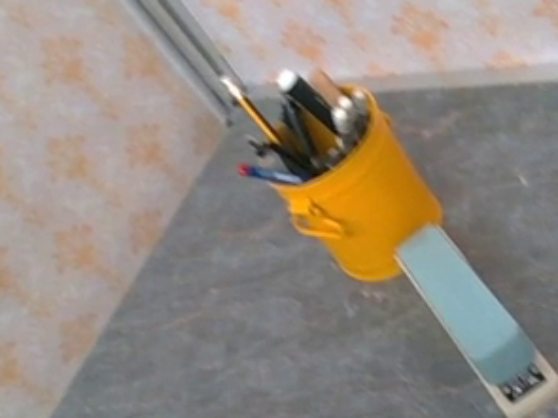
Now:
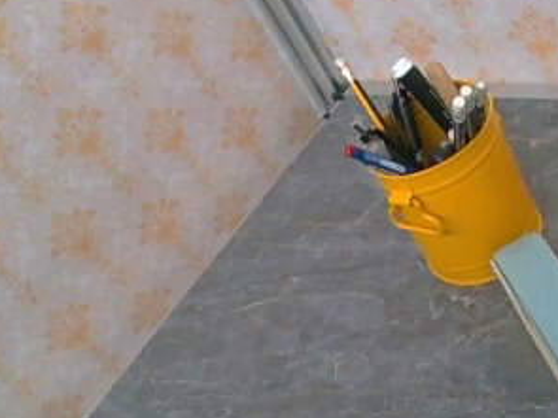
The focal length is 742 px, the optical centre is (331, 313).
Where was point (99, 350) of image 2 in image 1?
[31, 385]
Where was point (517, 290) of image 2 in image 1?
[421, 282]
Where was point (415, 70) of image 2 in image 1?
[300, 81]
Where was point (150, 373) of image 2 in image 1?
[84, 402]
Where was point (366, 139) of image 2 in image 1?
[261, 153]
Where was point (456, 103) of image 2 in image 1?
[338, 115]
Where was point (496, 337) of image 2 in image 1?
[409, 327]
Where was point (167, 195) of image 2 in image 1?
[79, 222]
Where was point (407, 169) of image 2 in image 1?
[303, 179]
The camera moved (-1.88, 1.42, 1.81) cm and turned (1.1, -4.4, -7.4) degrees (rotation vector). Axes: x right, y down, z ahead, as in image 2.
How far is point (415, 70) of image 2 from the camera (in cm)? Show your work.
In image 1: (300, 81)
Lens distortion: small
Corrected for the turn = (300, 81) rotated by (-1.1, 4.4, 7.4) degrees = (386, 98)
Disparity in x = 386 - 415 = -29 px
Pixels from centre = 386 - 331 = 55 px
Depth = (focal length * move right - pixels from centre * move ahead) / disparity = (742 * (-1.88) - 55 * 1.81) / (-29) = (-1394.96 - 99.55) / (-29) = -1494.51 / (-29) = 51.5 cm
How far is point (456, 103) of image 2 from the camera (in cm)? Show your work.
In image 1: (338, 115)
Lens distortion: small
Corrected for the turn = (338, 115) rotated by (-1.1, 4.4, 7.4) degrees = (419, 135)
Disparity in x = 419 - 456 = -37 px
Pixels from centre = 419 - 331 = 88 px
Depth = (focal length * move right - pixels from centre * move ahead) / disparity = (742 * (-1.88) - 88 * 1.81) / (-37) = (-1394.96 - 159.28) / (-37) = -1554.24 / (-37) = 42.0 cm
